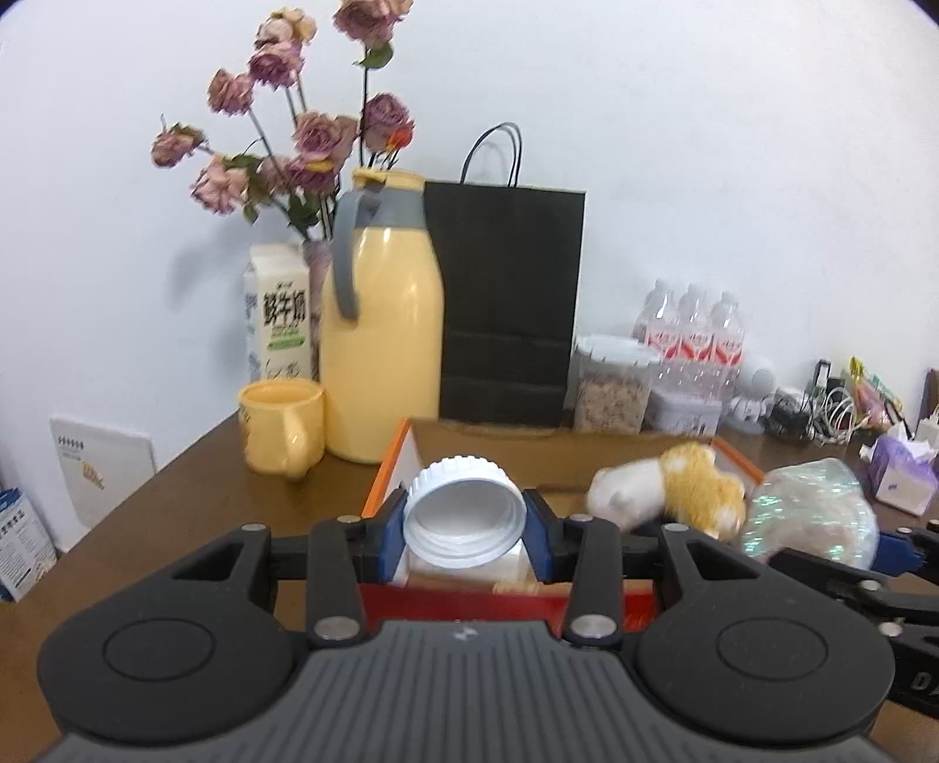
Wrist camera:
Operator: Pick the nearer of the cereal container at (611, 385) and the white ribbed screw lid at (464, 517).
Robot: the white ribbed screw lid
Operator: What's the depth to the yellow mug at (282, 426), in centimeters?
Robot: 39.3 cm
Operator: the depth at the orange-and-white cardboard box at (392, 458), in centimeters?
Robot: 33.4 cm
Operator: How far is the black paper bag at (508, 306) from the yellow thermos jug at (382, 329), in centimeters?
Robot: 19.8 cm
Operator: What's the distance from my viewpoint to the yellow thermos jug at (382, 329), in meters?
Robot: 0.431 m
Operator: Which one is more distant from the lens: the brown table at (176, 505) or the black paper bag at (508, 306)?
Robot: the black paper bag
